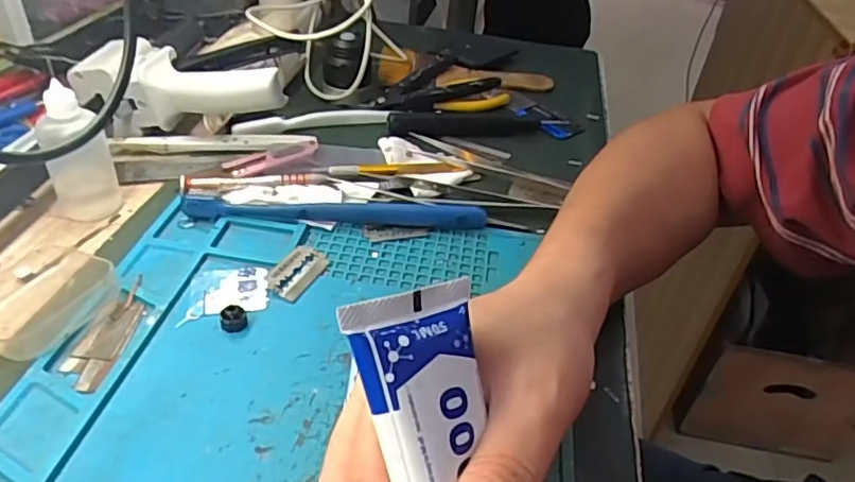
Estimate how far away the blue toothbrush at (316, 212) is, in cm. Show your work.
Opposite edges: (181, 206), (488, 219)
Real span across the line of sight: about 19.1 cm
Apparent span = sqrt((488 - 181)^2 + (219 - 206)^2) = 307 px
Focal length: about 610 px
Depth = focal length * real span / apparent span = 610 * 19.1 / 307 = 38.0 cm
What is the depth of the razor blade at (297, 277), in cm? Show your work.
Opposite edges: (321, 251), (279, 296)
Real span across the line of sight: about 3.5 cm
Apparent span = sqrt((321 - 279)^2 + (296 - 251)^2) = 62 px
Depth = focal length * real span / apparent span = 610 * 3.5 / 62 = 34.4 cm
